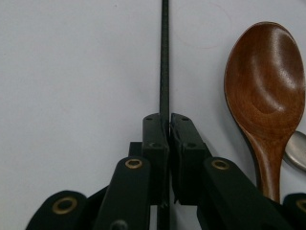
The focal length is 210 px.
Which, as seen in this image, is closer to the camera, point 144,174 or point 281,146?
point 144,174

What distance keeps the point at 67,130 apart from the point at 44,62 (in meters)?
0.048

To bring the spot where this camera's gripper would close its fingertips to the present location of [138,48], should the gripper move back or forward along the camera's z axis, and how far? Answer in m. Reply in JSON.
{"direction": "forward", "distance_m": 0.019}

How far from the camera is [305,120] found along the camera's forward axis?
0.383 ft

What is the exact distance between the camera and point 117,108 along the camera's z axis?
0.118 meters

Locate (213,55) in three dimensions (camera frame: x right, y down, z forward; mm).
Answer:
(37, -37, 130)

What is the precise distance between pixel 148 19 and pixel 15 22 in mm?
92

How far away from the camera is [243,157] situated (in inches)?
4.32

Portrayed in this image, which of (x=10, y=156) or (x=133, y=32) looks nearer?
(x=10, y=156)

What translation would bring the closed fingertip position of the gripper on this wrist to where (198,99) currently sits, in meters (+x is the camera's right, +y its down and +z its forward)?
(0.022, -0.018, 0.008)

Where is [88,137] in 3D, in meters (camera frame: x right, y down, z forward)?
(-0.036, 0.012, 0.113)

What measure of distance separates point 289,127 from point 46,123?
128mm

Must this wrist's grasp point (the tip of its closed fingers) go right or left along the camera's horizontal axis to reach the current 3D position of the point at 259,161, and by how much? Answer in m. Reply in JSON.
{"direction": "right", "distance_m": 0.046}

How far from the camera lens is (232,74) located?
114 mm

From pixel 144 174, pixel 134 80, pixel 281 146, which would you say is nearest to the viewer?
pixel 144 174

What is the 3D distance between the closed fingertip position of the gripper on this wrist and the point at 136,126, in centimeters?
1.4

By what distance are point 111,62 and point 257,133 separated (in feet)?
0.298

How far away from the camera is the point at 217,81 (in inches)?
4.89

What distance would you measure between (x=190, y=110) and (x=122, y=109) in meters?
0.038

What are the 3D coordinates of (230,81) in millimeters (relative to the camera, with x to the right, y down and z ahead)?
(42, -18, 113)

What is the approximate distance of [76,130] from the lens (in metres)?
0.114

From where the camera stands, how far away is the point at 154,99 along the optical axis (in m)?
0.120

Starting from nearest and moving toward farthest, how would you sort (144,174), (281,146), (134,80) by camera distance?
(144,174)
(281,146)
(134,80)

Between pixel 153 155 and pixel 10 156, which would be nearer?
pixel 153 155

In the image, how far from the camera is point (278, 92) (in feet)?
0.367

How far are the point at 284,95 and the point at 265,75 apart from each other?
14 mm

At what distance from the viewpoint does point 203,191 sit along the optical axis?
71 millimetres
